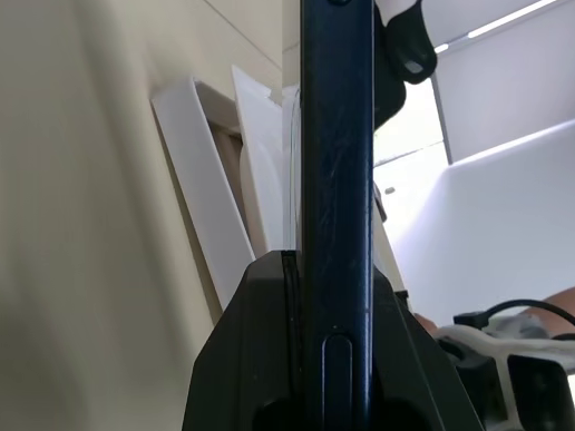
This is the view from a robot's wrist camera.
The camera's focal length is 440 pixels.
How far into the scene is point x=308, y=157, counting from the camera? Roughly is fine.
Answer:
Around 6 centimeters.
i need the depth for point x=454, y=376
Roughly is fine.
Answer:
About 7 centimeters from the camera.
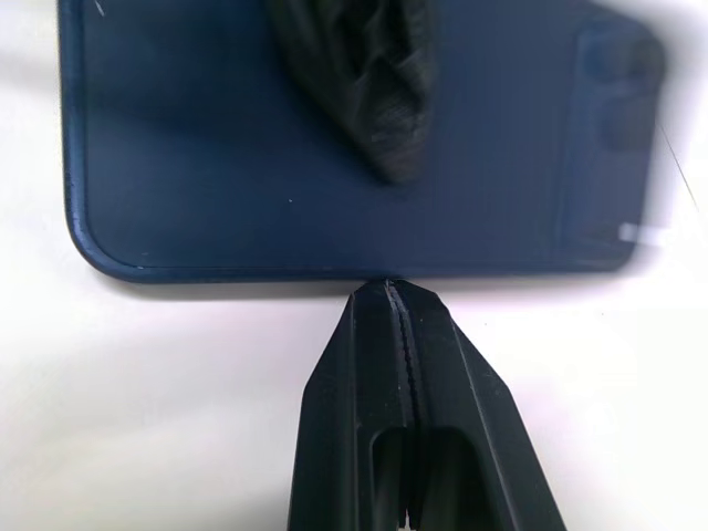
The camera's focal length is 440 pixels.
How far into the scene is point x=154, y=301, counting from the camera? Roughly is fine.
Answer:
Around 9 centimeters.
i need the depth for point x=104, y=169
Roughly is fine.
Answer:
About 8 centimeters from the camera.
